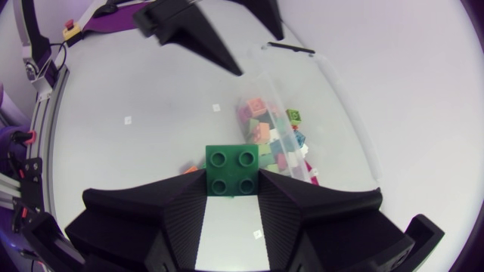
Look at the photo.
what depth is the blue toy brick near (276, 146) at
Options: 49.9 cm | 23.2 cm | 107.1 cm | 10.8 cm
23.2 cm
